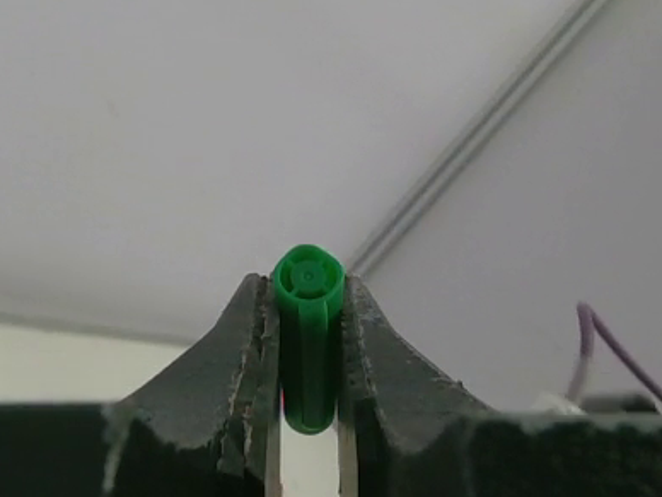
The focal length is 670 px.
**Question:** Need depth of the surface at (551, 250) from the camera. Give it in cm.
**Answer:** Maybe 85.3 centimeters.

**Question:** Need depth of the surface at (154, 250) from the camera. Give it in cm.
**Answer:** Maybe 71.5 centimeters.

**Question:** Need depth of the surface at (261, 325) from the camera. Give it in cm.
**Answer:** Maybe 11.0 centimeters.

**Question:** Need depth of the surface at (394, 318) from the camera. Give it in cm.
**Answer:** Maybe 94.4 centimeters.

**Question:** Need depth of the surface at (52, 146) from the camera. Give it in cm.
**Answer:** Maybe 55.3 centimeters.

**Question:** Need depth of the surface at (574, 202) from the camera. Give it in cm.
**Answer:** Maybe 85.1 centimeters.

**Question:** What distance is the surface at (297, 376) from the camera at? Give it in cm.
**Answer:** Approximately 12.4 centimeters.

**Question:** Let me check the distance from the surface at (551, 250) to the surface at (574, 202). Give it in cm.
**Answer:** The distance is about 6.7 centimeters.

